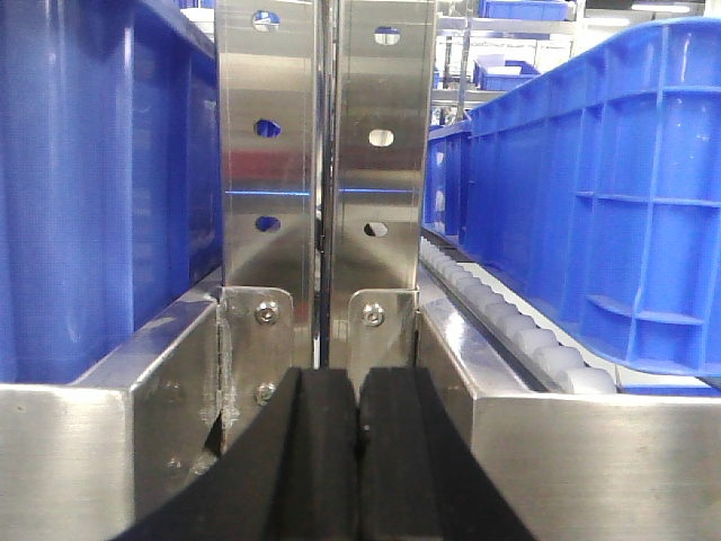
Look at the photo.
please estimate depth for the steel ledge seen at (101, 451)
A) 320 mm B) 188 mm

B

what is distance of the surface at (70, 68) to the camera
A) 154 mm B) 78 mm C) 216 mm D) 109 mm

C

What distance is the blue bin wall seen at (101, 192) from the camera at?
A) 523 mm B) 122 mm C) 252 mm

C

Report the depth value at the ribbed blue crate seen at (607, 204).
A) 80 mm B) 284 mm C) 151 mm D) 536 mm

B

